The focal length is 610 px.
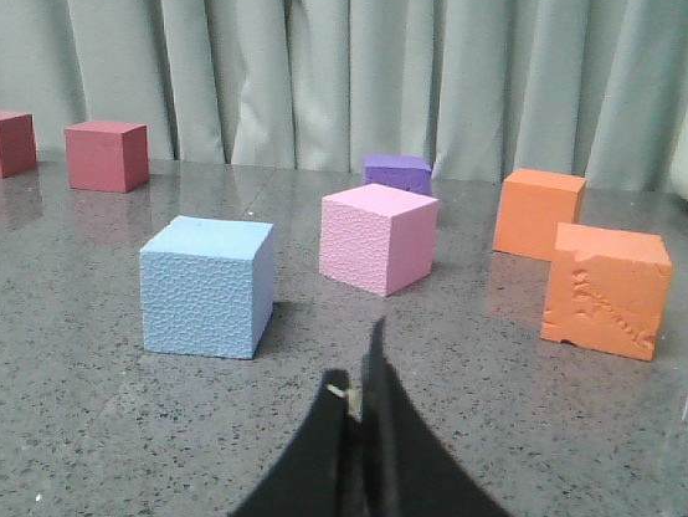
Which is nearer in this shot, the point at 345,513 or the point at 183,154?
the point at 345,513

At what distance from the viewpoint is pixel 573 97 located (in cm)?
71.9

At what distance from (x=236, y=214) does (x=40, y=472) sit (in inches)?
13.92

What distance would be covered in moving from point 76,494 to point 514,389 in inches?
8.29

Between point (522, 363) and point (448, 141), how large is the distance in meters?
0.45

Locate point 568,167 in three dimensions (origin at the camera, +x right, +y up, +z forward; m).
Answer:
(0.276, 0.112, 0.751)

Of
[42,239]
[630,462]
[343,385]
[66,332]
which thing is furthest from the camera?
[42,239]

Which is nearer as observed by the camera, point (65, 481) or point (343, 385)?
point (343, 385)

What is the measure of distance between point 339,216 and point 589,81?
455 millimetres

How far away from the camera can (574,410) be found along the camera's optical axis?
30.8cm

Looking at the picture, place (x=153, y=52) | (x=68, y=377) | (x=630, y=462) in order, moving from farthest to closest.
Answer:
(x=153, y=52)
(x=68, y=377)
(x=630, y=462)

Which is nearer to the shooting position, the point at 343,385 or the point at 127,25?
the point at 343,385

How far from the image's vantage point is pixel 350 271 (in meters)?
0.43

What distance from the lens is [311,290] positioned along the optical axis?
0.43m

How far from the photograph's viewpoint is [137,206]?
22.88 inches

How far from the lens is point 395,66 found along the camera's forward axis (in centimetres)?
72.4

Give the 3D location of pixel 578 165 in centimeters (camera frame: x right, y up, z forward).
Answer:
(29.2, 11.6, 76.3)

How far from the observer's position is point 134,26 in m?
0.71

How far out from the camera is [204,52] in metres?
0.73

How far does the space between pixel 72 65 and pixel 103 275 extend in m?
0.43

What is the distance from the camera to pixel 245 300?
32.5cm

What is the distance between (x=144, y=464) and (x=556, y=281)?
0.24m

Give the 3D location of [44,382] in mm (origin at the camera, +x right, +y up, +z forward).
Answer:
(-148, -61, 307)
